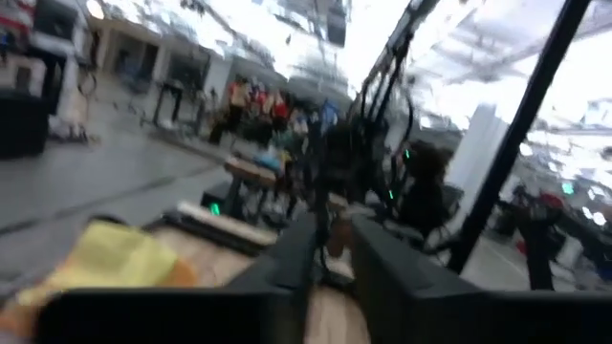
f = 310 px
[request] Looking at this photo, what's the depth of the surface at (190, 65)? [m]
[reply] 5.73 m
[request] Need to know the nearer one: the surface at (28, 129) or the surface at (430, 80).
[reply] The surface at (28, 129)
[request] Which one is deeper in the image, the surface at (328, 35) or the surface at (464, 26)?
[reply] The surface at (328, 35)
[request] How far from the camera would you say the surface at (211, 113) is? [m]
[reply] 5.77 m
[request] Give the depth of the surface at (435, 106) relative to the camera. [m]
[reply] 5.30 m
